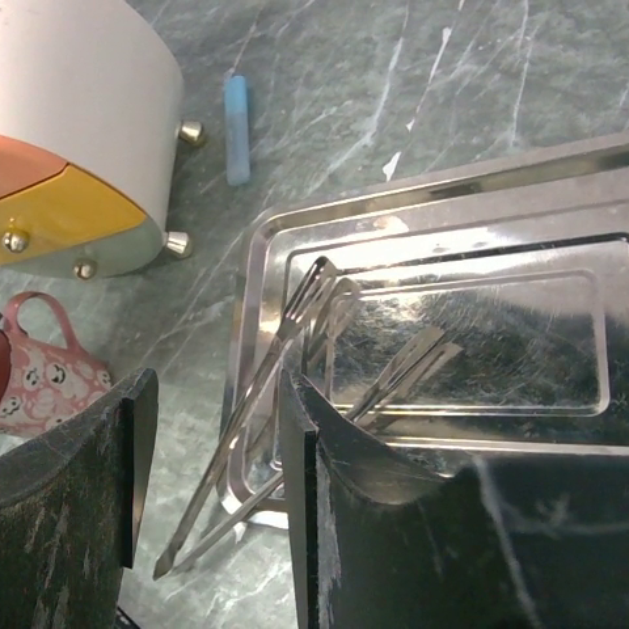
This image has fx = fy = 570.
Is the tray seen at (x=582, y=252) inside the sphere of radius 50 cm centered on the gripper fingertips? Reply YES or NO. YES
In the image, is the pink mug seen at (x=26, y=383) up or down from the tray seen at (x=582, y=252)? down
Which horizontal direction in the frame leads the tray seen at (x=582, y=252) to the pink mug seen at (x=26, y=383)? left
Determine whether a 8 cm forward translation of the gripper moves the fingertips beyond the point level with the pink mug seen at (x=26, y=383). Reply YES or NO. NO
